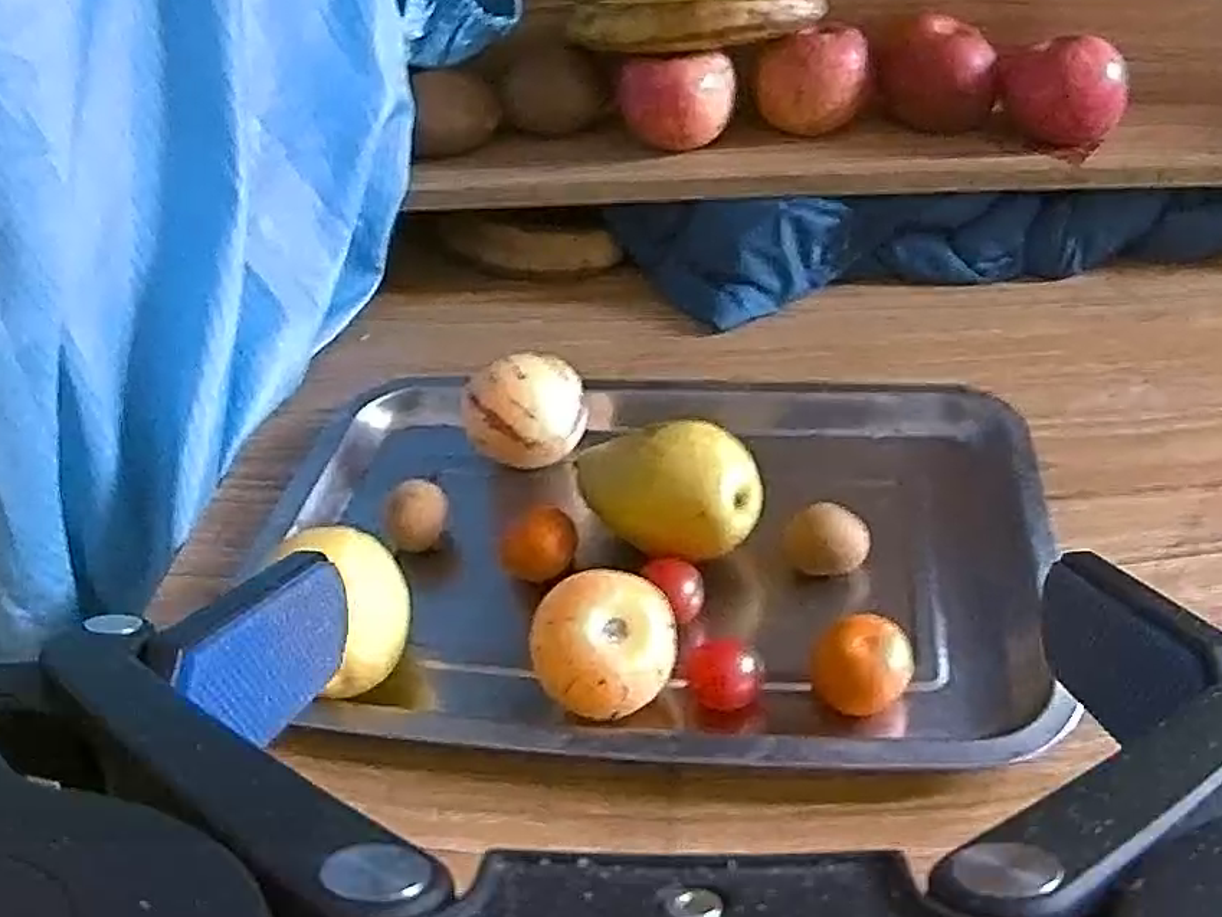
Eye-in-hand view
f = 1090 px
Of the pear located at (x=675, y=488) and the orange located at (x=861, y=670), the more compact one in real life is the orange.
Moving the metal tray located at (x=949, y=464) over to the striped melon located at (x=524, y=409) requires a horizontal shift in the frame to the left.
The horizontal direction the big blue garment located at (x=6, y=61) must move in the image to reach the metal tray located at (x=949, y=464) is right.
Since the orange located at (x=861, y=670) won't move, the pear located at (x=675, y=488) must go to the right in the image to meet it.
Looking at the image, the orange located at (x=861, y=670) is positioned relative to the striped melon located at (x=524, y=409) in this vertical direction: down.
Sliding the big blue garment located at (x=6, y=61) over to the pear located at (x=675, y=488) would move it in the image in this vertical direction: down.
